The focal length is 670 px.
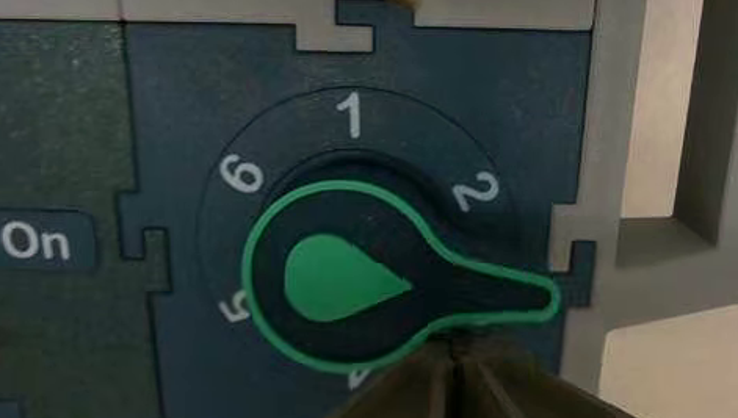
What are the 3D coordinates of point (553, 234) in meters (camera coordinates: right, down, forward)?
(0.042, 0.006, 0.148)

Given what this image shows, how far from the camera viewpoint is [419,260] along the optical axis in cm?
13.5

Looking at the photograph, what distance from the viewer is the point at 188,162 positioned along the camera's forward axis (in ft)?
0.50

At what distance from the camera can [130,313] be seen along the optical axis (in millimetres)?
163

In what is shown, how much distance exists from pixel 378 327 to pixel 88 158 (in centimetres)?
7.6

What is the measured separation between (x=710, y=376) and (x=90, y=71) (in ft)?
0.77

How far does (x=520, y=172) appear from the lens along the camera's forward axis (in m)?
0.15

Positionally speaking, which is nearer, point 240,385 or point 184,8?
point 184,8

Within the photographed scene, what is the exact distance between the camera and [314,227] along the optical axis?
0.13 metres

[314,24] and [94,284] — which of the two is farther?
[94,284]

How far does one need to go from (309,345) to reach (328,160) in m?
0.04

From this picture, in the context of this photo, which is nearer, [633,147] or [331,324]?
[331,324]

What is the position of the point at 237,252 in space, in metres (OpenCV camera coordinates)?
(-0.030, 0.010, 0.157)

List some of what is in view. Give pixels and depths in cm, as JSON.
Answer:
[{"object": "knob", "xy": [353, 279], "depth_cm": 13.2}]

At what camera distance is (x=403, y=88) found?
0.470 feet

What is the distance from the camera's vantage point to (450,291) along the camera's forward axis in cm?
13.8

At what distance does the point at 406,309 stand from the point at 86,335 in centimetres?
8.3

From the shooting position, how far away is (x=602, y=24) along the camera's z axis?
13.6cm
